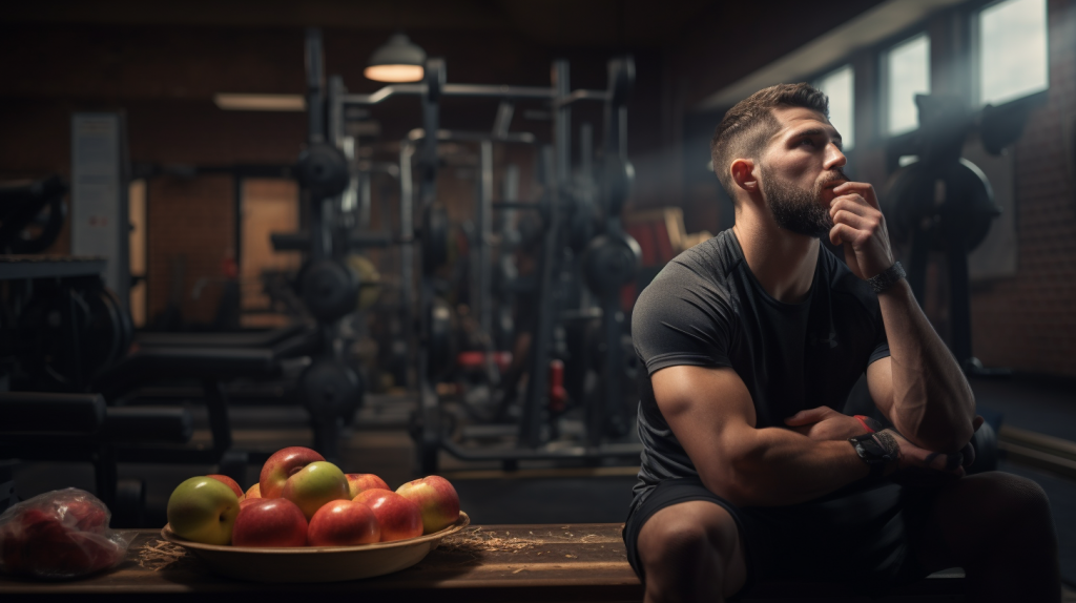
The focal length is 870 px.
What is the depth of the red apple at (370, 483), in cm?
140.0
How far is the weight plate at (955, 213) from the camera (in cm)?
280.5
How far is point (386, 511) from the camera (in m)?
1.222
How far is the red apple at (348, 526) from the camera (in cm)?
116.8
